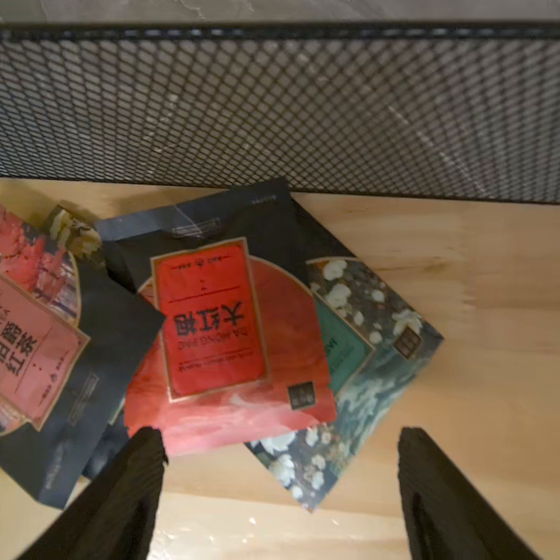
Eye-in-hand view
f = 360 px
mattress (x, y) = not in frame
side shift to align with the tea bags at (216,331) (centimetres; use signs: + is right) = -2.3
